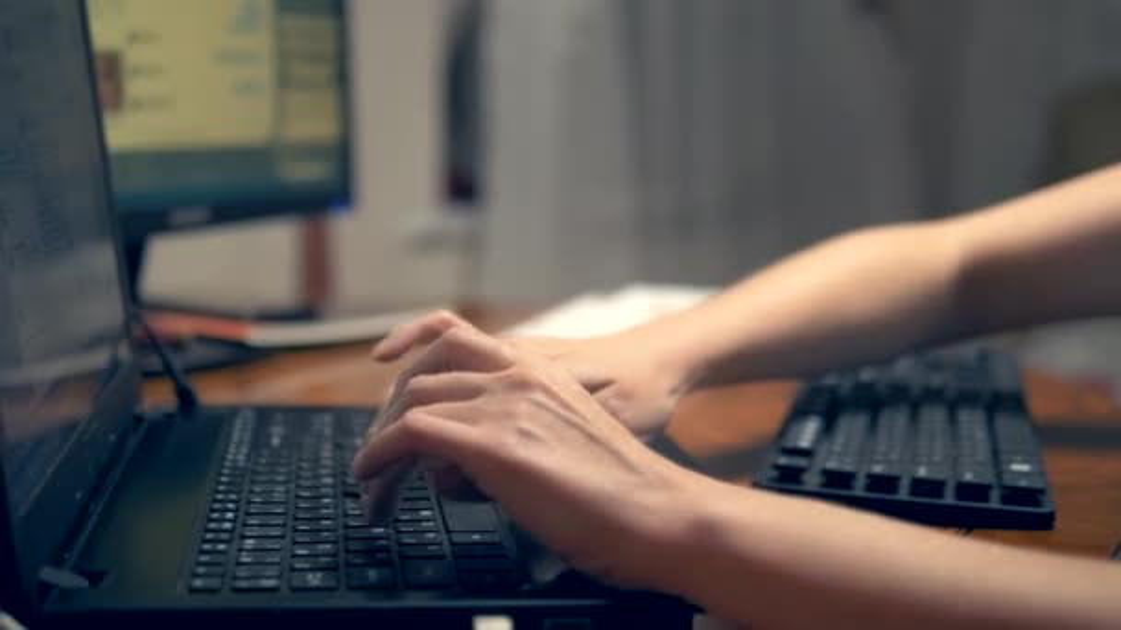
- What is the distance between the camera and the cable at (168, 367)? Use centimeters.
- 107.0cm
